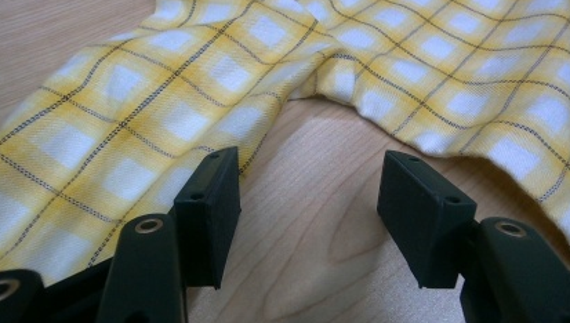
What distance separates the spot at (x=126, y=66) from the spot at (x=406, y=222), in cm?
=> 11.8
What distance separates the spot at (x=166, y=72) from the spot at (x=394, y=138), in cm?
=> 9.9
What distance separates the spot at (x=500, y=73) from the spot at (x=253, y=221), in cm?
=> 14.0
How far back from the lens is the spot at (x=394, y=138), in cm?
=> 12.8
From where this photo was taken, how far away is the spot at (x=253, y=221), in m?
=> 0.108
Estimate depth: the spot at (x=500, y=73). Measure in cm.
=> 14.7
